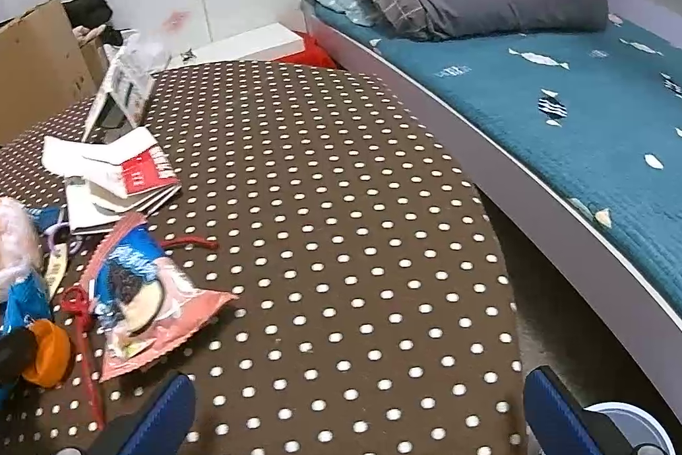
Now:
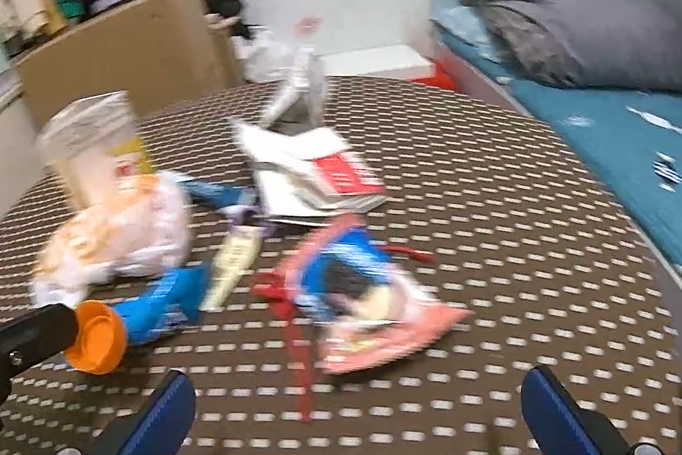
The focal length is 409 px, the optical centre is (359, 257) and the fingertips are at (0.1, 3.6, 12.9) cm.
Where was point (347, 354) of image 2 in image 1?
[118, 360]
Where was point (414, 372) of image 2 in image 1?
[191, 369]
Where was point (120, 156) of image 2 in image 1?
out of view
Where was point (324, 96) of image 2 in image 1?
[148, 95]
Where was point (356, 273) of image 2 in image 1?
[131, 274]
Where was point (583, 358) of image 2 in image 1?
[376, 328]
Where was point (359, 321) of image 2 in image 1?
[130, 324]
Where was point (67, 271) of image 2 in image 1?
out of view
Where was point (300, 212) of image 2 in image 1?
[96, 221]
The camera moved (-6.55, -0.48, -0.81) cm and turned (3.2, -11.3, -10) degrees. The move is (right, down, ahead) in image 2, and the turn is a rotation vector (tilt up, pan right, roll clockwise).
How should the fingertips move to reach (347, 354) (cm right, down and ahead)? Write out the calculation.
In image 1: (118, 360)
Lens distortion: too large to triangulate
Depth: about 15.5 cm
Right of the camera = (x - centre x) * depth / focal length = (347 - 359) * 15.5 / 409 = -0.5 cm
Down from the camera = (y - centre y) * depth / focal length = (354 - 257) * 15.5 / 409 = 3.7 cm
From the fingertips = (right, down, depth) - fingertips = (-0.5, 3.7, 15.5) - (0.1, 3.6, 12.9) = (-0.6, 0.1, 2.6) cm
Between the fingers? no
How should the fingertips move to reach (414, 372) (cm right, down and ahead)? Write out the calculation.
In image 1: (191, 369)
Lens distortion: too large to triangulate
Depth: about 16.2 cm
Right of the camera: about 2.3 cm
Down from the camera: about 4.7 cm
From the fingertips = (right, down, depth) - fingertips = (2.3, 4.7, 16.2) - (0.1, 3.6, 12.9) = (2.2, 1.1, 3.3) cm
Between the fingers? no
